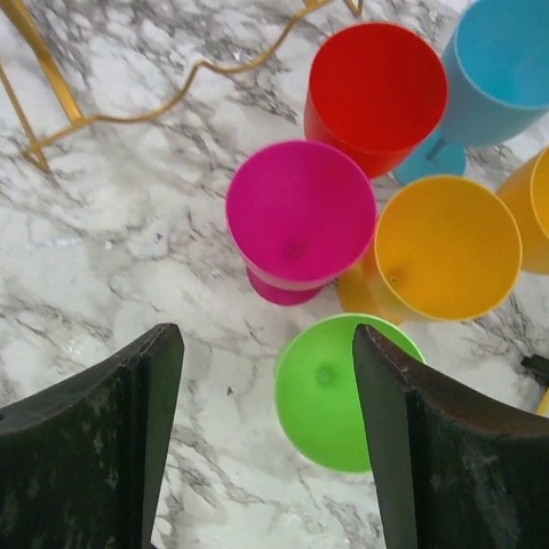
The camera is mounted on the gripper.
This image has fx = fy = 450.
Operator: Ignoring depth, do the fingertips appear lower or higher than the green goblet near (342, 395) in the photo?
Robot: Higher.
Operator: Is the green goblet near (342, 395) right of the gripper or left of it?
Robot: Right.
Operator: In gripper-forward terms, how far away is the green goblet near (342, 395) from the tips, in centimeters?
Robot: 4.3 cm.
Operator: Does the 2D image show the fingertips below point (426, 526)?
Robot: No.
